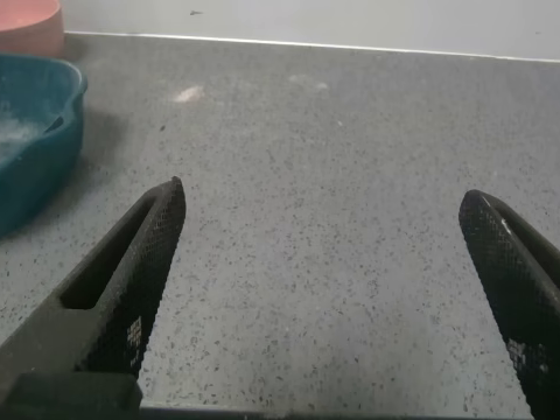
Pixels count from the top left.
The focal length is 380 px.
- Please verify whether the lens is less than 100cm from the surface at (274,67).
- Yes.
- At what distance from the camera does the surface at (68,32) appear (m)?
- 0.611m.
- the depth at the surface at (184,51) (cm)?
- 57.4cm.
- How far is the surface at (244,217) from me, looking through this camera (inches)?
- 13.3in.
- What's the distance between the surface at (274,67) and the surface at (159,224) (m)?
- 0.491m.
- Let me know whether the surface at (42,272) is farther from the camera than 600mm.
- No.
